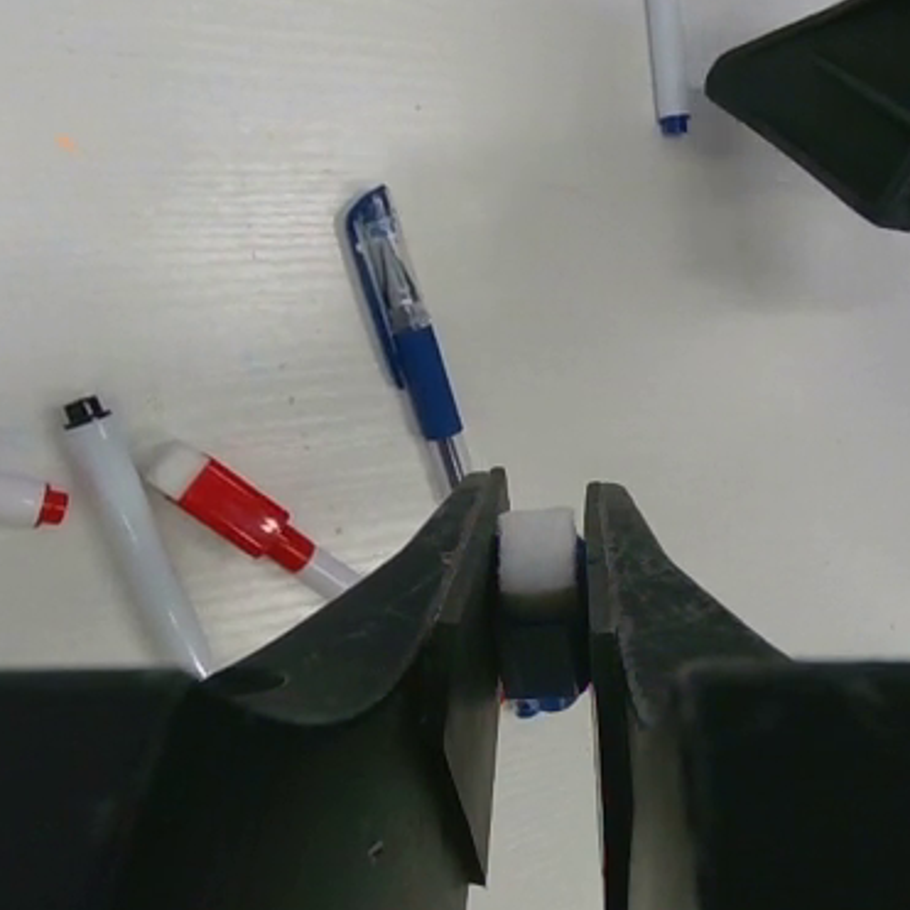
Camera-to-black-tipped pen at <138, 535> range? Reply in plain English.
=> About 206mm from the camera.
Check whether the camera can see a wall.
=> Nope.
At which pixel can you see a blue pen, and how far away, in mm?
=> <403, 337>, 241mm
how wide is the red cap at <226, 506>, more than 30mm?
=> Nope.
